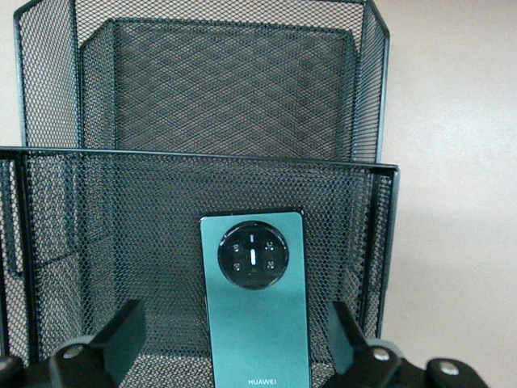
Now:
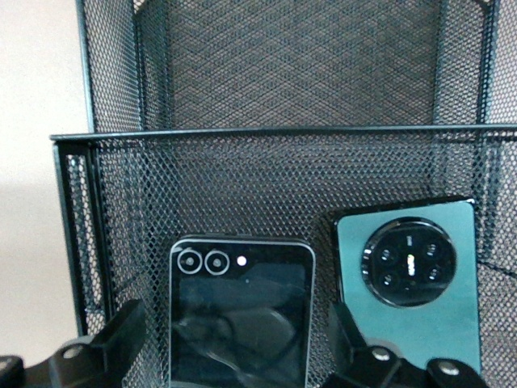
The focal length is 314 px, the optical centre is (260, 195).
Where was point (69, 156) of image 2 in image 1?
[0, 159]
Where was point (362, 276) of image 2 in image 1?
[218, 263]
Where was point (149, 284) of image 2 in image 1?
[79, 263]
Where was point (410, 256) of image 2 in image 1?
[252, 250]
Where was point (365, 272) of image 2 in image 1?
[219, 260]
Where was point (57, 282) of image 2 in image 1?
hidden
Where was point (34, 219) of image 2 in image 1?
out of view
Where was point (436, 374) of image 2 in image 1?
on the gripper
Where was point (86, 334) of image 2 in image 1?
[3, 293]
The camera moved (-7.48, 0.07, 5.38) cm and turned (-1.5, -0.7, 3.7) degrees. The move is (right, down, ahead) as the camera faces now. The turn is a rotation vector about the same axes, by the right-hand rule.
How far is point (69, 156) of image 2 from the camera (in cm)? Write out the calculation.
In image 1: (0, 159)
Lens distortion: small
Corrected for the turn = (0, 159) rotated by (1.5, 0.7, -3.7) degrees = (4, 168)
Parallax in x = 4 − 69 = -65 px
Pixels from centre = 4 − 260 = -256 px
Depth = (focal length × move right − pixels from centre × move ahead) ÷ parallax = (314 × (-7.48) − (-256) × 5.38) ÷ (-65) = (-2348.72 − (-1377.28)) ÷ (-65) = -971.44 ÷ (-65) = 14.9 cm
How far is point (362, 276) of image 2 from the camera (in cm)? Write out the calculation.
In image 1: (218, 263)
Lens distortion: small
Corrected for the turn = (218, 263) rotated by (1.5, 0.7, -3.7) degrees = (226, 257)
Parallax in x = 226 − 362 = -136 px
Pixels from centre = 226 − 260 = -34 px
Depth = (focal length × move right − pixels from centre × move ahead) ÷ parallax = (314 × (-7.48) − (-34) × 5.38) ÷ (-136) = (-2348.72 − (-182.92)) ÷ (-136) = -2165.8 ÷ (-136) = 15.9 cm
